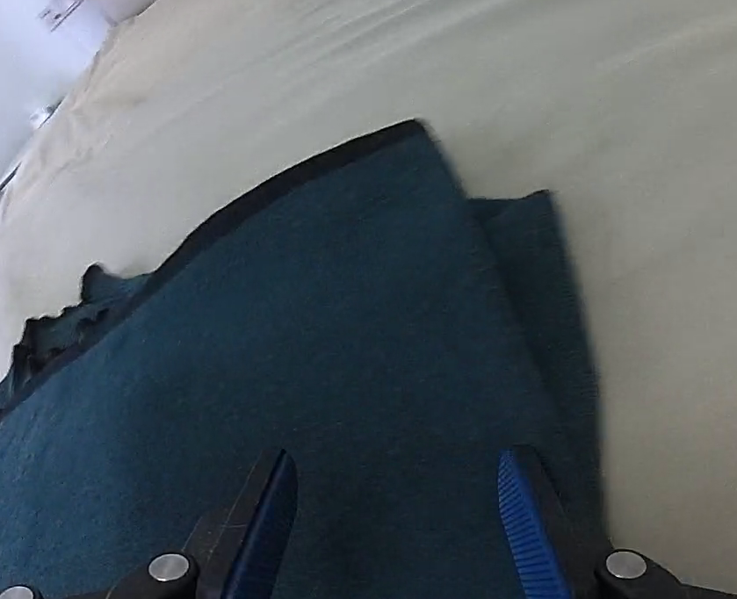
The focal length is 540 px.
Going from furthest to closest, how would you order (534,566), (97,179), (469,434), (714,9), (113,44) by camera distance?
(113,44), (97,179), (714,9), (469,434), (534,566)

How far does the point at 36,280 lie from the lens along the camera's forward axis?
0.360m

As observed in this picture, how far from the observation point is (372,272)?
6.63 inches

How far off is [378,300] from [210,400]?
0.213ft

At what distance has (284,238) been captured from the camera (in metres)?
0.194

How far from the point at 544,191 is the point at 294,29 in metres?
0.309

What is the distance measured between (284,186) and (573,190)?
0.109 meters

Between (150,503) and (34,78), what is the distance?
2059mm

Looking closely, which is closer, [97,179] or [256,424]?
[256,424]

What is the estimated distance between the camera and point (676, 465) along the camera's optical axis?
0.091m

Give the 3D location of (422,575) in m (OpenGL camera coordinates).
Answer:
(0.011, -0.061, -0.109)

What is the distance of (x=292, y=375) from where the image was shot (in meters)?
0.160

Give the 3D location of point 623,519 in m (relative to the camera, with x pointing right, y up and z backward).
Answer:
(0.049, -0.042, -0.091)

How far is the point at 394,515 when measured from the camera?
12.1 cm

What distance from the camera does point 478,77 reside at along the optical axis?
20.1cm

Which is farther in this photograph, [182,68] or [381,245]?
[182,68]

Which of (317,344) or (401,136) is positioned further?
(401,136)

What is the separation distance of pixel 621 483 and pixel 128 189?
0.351 metres

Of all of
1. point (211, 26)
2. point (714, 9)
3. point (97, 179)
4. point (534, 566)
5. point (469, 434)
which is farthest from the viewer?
point (211, 26)

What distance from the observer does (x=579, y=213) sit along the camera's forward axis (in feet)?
0.456

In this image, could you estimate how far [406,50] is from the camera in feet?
0.816

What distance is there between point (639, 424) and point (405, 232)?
0.315 feet

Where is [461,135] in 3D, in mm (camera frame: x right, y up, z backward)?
(32, 58, -185)
